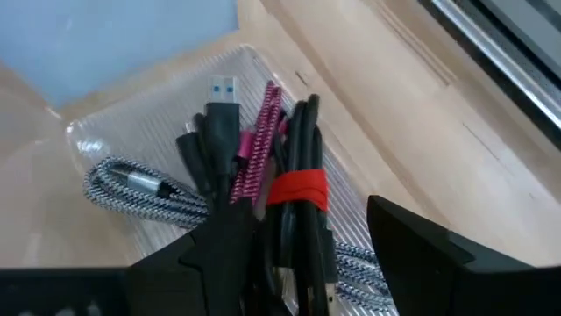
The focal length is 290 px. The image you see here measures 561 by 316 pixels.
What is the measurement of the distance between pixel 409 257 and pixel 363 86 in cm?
12.2

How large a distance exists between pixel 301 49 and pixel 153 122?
10.1 centimetres

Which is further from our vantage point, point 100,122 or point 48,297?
point 100,122

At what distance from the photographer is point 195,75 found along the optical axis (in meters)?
0.176

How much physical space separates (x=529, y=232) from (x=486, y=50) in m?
0.114

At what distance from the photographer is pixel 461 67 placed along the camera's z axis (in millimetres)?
179

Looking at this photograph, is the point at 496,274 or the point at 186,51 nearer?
the point at 496,274

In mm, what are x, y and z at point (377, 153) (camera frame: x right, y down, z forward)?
(53, -2, 165)

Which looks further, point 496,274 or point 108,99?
point 108,99

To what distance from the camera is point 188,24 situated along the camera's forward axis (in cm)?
18.2

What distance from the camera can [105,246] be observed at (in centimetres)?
15.1

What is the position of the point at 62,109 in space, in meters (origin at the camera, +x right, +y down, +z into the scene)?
(-0.135, -0.029, 0.170)

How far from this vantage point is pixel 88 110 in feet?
0.557

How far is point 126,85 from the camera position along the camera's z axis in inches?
6.84

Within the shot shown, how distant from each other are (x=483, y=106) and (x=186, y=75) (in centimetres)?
18.5

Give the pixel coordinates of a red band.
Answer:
(298,190)

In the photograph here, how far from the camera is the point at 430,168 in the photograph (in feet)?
0.537

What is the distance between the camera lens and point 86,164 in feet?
0.530
